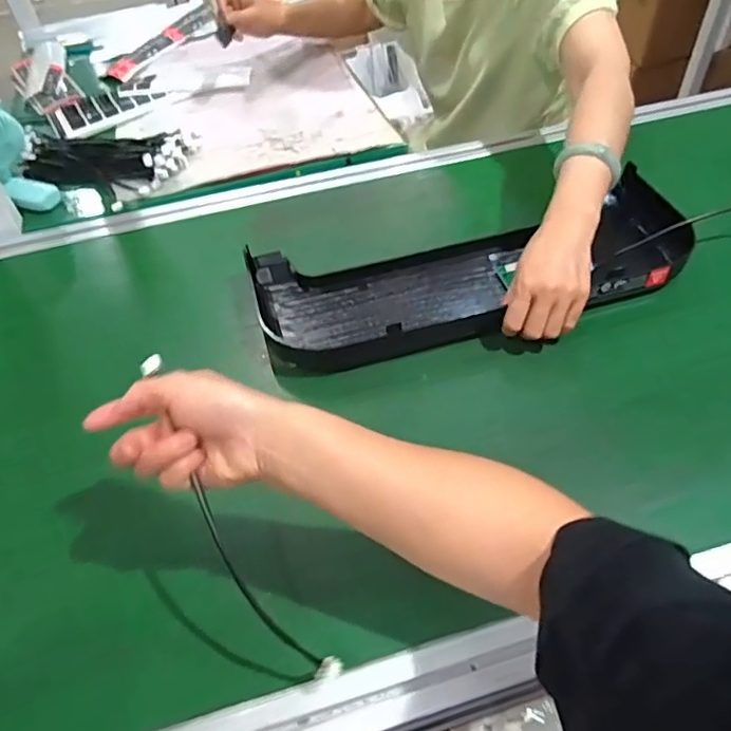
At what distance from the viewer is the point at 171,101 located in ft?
3.26

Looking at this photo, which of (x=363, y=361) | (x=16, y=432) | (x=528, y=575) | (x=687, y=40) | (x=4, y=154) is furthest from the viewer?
(x=687, y=40)

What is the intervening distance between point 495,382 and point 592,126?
11.93 inches

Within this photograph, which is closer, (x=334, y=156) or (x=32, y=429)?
(x=32, y=429)

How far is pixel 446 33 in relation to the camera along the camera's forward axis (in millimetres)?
957

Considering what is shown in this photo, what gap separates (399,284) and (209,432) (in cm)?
37.9

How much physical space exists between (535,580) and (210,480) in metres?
0.20

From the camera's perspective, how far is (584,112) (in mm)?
649

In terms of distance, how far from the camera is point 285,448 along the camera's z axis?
1.162 ft

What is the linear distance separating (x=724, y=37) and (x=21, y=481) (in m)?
2.10

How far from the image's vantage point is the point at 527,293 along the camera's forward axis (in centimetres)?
57.1

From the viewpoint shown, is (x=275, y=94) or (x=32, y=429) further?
(x=275, y=94)

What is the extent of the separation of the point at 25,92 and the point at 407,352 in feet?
3.17

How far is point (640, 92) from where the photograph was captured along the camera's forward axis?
205.2 centimetres

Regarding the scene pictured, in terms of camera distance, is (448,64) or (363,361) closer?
(363,361)

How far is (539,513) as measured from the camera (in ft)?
1.13

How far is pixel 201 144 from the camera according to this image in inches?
35.17

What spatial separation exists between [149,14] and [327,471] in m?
1.39

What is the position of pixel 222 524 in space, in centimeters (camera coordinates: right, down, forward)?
(-11.5, 12.8, 47.3)

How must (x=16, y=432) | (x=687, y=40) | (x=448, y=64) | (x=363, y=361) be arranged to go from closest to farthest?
1. (x=363, y=361)
2. (x=16, y=432)
3. (x=448, y=64)
4. (x=687, y=40)

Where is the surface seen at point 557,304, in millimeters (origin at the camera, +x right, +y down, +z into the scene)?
(185, -59, 569)

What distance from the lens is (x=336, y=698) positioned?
0.41 meters

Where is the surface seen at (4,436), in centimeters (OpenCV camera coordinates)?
(-39.6, 7.8, 64.7)
